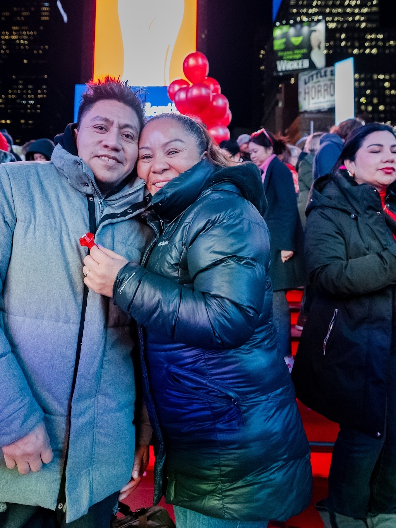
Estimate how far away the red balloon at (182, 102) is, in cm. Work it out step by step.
Opposite edges: (182, 86), (181, 114)
Real size ≈ 40.2 cm
Apparent size = √((182 - 181)² + (114 - 86)²) = 28 px
Focal length ≈ 390 px
Depth = focal length · real size / apparent size = 390 · 40.2 / 28 = 559.9 cm
